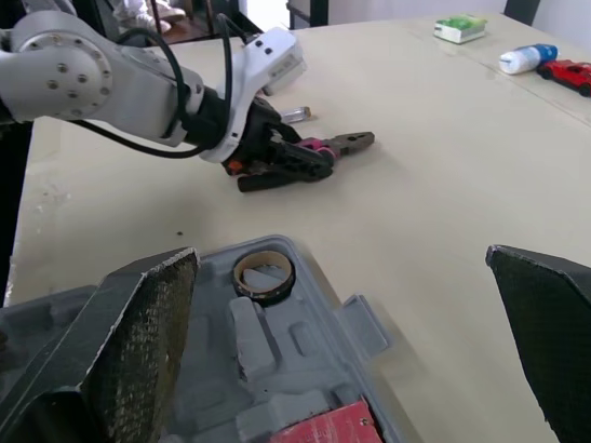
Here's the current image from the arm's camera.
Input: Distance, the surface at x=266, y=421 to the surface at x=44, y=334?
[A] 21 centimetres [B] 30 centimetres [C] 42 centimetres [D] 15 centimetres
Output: [D] 15 centimetres
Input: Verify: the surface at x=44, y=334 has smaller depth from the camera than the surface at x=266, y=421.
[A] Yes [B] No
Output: [B] No
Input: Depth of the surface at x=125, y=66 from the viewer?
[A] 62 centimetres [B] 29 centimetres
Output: [B] 29 centimetres
